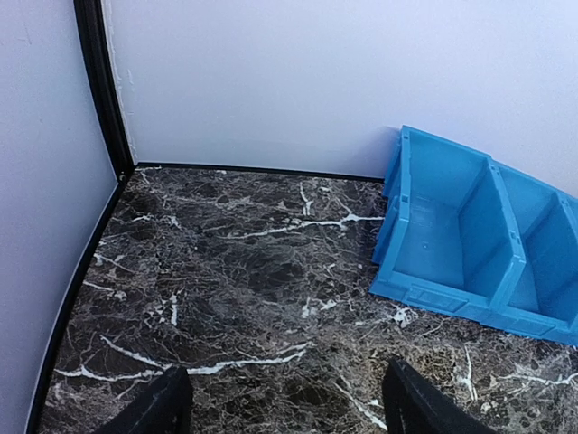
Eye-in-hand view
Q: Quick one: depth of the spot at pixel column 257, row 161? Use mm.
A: I'd estimate 525 mm.
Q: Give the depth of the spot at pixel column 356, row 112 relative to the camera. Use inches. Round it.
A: Its depth is about 18 in.
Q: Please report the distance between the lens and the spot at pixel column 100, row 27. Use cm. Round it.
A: About 33 cm.
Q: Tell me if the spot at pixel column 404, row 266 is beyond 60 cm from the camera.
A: no
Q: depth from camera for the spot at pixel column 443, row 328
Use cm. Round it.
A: That's 33 cm.
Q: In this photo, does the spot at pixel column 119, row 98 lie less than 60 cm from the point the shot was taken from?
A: yes
